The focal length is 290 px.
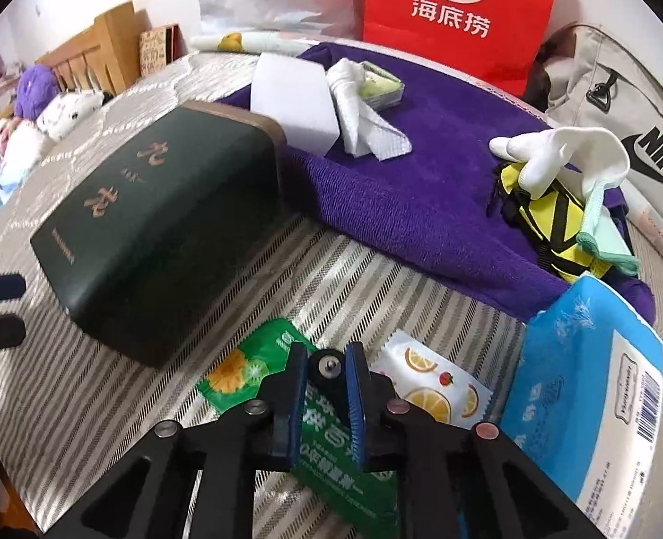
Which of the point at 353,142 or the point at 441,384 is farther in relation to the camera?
the point at 353,142

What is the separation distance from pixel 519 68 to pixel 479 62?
0.051 meters

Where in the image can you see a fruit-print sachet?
[434, 385]

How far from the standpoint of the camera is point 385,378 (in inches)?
3.97

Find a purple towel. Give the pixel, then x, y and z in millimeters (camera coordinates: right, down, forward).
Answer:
(415,181), at (56, -59, 183)

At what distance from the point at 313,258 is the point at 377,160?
8.7 centimetres

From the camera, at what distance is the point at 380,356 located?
132mm

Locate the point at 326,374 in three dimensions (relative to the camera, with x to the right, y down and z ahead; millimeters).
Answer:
(-2, 46, 123)

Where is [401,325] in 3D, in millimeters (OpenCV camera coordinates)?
(35, 28, 141)

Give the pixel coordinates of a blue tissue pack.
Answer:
[590,403]

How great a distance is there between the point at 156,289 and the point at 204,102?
0.108m

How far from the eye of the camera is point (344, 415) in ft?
0.369

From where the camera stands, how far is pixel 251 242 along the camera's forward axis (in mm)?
145

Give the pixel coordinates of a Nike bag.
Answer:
(627, 111)

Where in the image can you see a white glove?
(562, 143)

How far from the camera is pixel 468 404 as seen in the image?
0.120 metres

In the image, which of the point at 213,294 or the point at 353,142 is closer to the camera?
the point at 213,294

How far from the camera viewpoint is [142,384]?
4.59 inches

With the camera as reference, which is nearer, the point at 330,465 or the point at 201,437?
the point at 201,437

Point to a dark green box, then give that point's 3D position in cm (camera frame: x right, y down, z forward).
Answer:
[155, 234], at (-6.3, -1.3, 9.0)

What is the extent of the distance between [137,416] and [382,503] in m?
0.123

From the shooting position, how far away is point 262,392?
89mm

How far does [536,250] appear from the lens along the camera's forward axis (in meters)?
0.155
